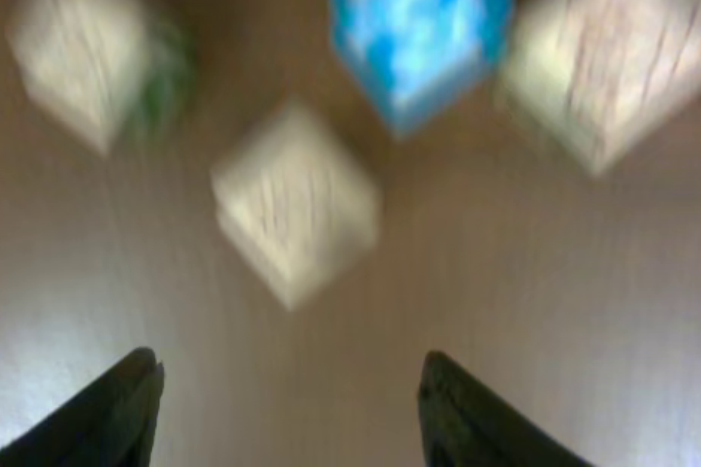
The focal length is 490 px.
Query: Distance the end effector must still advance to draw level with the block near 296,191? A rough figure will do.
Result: The block near 296,191: 3 centimetres.
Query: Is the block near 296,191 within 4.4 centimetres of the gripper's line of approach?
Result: yes
